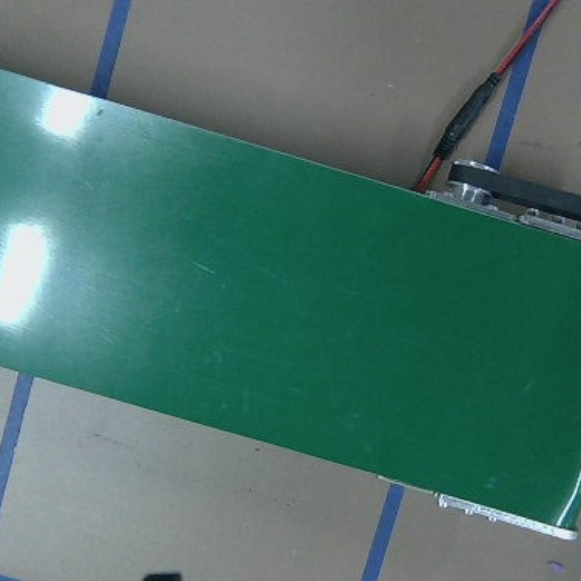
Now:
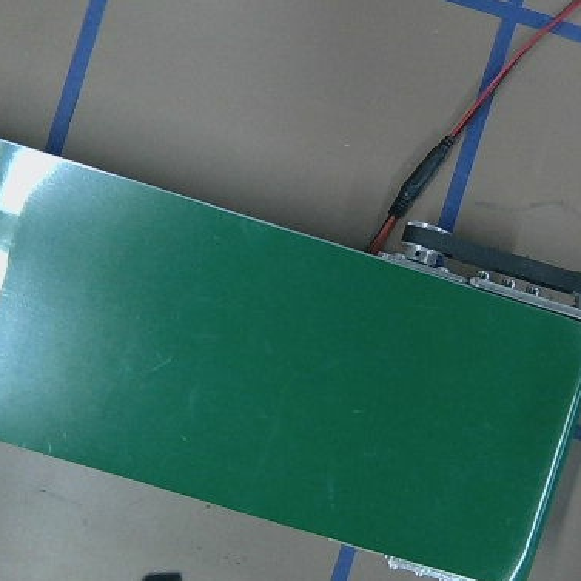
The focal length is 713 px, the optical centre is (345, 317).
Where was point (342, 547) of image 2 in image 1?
[391, 486]
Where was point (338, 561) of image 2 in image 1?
[386, 501]
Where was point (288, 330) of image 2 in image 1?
[336, 270]
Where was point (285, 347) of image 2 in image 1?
[334, 287]
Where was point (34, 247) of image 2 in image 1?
[84, 191]
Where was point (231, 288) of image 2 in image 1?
[279, 229]
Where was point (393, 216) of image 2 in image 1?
[439, 157]
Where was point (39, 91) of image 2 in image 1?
[82, 39]
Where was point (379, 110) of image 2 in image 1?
[423, 49]
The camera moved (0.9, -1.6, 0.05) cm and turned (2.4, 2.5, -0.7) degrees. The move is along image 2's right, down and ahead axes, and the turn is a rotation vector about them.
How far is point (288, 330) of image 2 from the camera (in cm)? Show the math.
In image 1: (336, 270)
Lens distortion: small
With the camera's turn undone = (336, 270) rotated by (-2.4, -2.5, 0.7) degrees = (305, 300)
Shift in y = 300 - 330 = -30 px
Pixels from centre = 300 - 317 = -17 px
Depth = (focal length · move down - pixels from centre · move ahead) / shift = (713 · (-1.6) - (-17) · 0.05) / (-30) = (-1140.8 - (-0.85)) / (-30) = -1139.95 / (-30) = 38.0 cm
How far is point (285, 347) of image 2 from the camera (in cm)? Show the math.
In image 1: (334, 287)
Lens distortion: small
With the camera's turn undone = (334, 287) rotated by (-2.4, -2.5, 0.7) degrees = (303, 317)
Shift in y = 317 - 347 = -30 px
Pixels from centre = 317 - 317 = 0 px
Depth = (focal length · move down - pixels from centre · move ahead) / shift = (713 · (-1.6) - 0 · 0.05) / (-30) = (-1140.8 - 0) / (-30) = -1140.8 / (-30) = 38.0 cm
